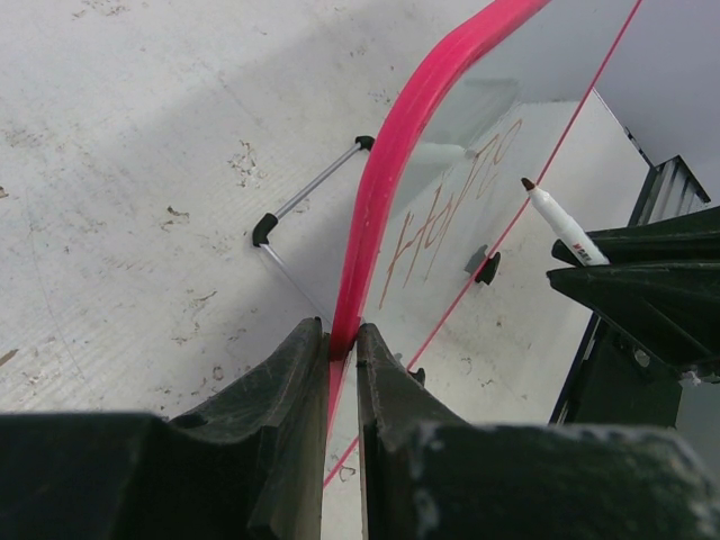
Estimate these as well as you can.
* **the white plastic marker at (x=567, y=230) fingertip range:** 129 mm
